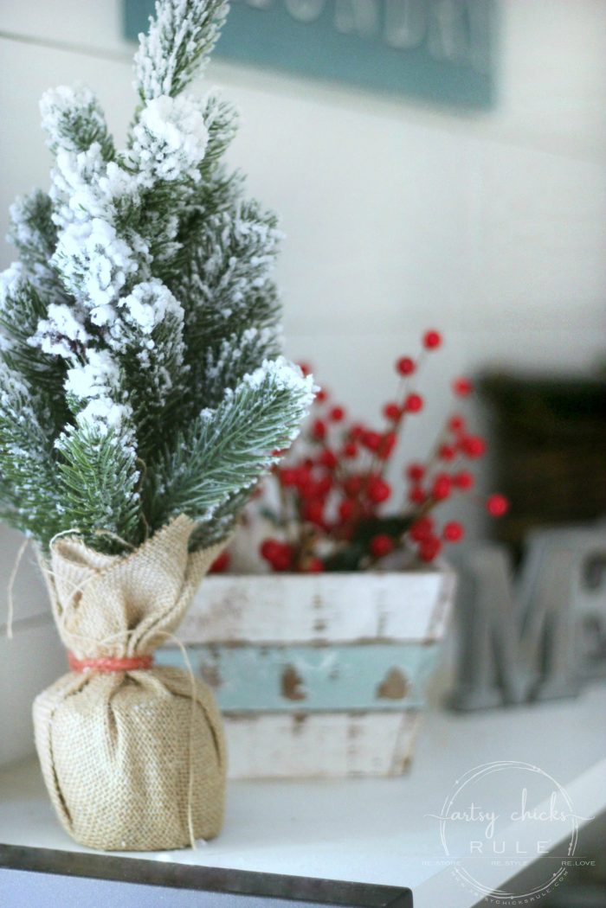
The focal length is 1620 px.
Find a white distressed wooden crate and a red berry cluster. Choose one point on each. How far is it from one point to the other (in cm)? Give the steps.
White distressed wooden crate: at (319, 667), depth ~ 84.1 cm
Red berry cluster: at (363, 485), depth ~ 90.1 cm
Offset across the image ~ 9.6 cm
Depth offset = 90.1 - 84.1 = 6.0 cm
Total distance = sqrt(offset across the image**2 + depth offset**2) = sqrt(9.6**2 + 6.0**2) = 11.3 cm
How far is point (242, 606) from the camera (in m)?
0.84
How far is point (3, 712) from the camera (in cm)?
83.4
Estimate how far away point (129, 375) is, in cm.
69.0
